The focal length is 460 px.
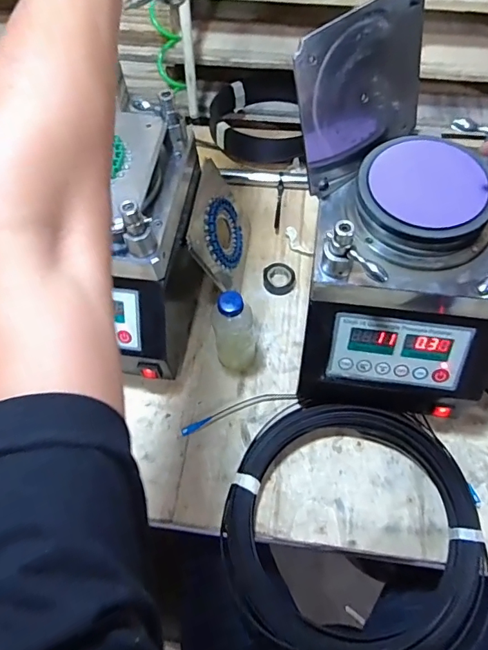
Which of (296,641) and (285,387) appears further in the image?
(285,387)

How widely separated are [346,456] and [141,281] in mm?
367

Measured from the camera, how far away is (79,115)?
229 mm

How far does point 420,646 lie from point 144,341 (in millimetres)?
471

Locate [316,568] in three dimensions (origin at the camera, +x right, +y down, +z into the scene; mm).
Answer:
(198, 668, 1265)

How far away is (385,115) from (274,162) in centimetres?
35.8

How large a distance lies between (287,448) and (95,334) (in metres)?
0.500

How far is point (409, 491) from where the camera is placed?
2.025ft

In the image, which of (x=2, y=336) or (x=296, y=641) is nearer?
(x=2, y=336)

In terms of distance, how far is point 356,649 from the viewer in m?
0.509

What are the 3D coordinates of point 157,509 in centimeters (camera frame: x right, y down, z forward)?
(-11.6, 24.8, 61.4)

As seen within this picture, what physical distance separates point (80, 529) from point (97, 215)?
0.150 metres

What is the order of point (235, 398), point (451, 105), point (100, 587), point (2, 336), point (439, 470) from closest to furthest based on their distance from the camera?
point (100, 587), point (2, 336), point (439, 470), point (235, 398), point (451, 105)

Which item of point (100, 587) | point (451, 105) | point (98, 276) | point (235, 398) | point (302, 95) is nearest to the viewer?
point (100, 587)

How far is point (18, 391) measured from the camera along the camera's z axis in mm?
169

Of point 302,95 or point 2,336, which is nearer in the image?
point 2,336

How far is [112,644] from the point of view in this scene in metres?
0.148

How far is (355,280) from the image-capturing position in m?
0.489

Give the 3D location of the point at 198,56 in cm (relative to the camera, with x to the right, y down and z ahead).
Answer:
(-9.1, -54.2, 91.5)

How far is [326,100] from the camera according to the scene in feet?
1.521

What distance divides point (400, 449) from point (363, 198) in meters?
0.339

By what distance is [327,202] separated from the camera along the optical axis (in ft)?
1.770

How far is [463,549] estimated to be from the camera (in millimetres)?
548
